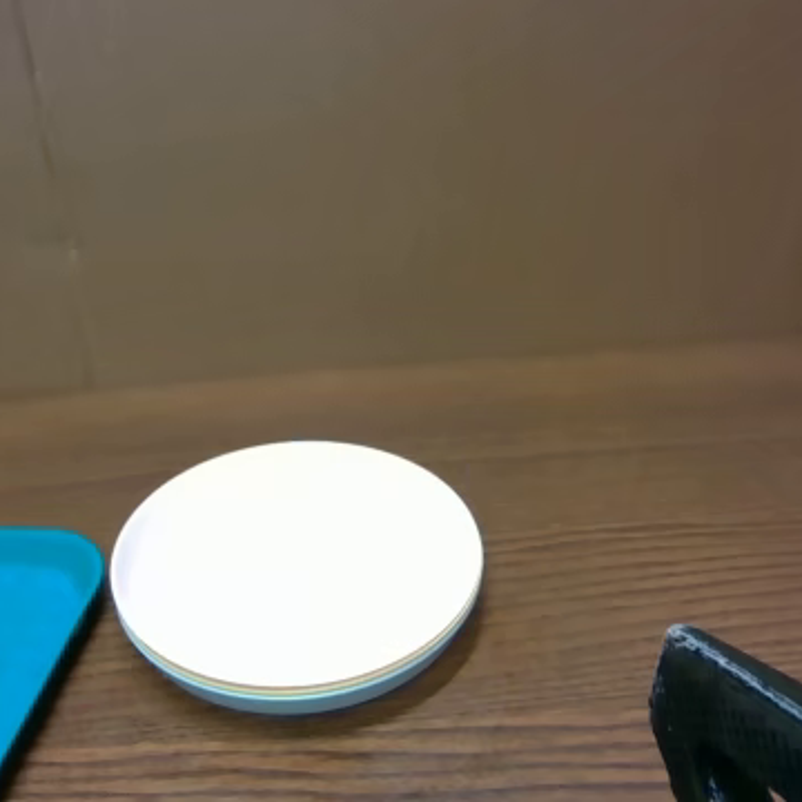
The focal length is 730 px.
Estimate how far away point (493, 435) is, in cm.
50.7
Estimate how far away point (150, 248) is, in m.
0.60
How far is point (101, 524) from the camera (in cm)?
45.0
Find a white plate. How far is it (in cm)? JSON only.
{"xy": [297, 555], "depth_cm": 38.9}
